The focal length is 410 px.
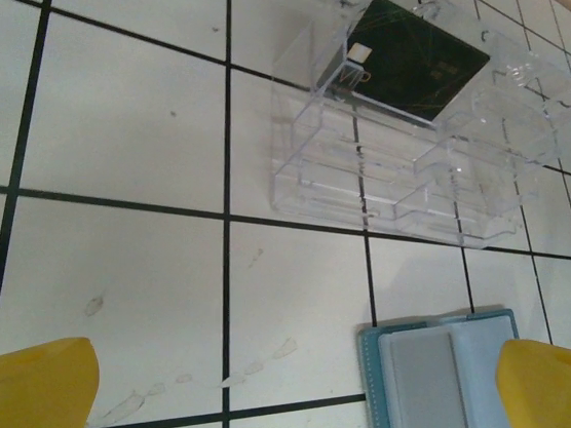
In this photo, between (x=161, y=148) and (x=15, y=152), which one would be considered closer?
(x=15, y=152)

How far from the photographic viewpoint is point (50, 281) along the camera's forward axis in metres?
0.17

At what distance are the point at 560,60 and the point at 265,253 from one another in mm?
541

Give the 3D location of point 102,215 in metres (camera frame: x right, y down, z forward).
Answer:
(-0.087, 0.000, 0.192)

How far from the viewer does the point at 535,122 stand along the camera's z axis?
17.15 inches

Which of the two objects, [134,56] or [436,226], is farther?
[436,226]

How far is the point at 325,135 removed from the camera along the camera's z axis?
0.28 meters

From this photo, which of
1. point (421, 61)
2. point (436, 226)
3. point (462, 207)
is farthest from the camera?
point (462, 207)

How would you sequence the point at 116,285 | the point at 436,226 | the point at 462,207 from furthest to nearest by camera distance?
the point at 462,207
the point at 436,226
the point at 116,285

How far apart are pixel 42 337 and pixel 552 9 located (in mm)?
721

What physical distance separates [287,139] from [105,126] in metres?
0.11

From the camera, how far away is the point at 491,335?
0.30 m

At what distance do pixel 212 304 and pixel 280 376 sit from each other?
53mm

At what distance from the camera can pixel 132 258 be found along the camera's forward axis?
7.62 inches

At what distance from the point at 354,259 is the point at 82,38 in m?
0.20

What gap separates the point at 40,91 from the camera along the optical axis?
0.19 meters

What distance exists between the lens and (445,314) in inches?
11.40

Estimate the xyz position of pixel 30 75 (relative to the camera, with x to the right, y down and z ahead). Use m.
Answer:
(-0.122, -0.066, 0.193)

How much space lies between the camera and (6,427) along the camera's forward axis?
0.221 feet

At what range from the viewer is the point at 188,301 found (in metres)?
0.20

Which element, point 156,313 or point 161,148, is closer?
point 156,313

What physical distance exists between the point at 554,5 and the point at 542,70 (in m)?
0.17

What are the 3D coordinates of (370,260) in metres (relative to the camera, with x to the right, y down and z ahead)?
(0.056, 0.030, 0.268)
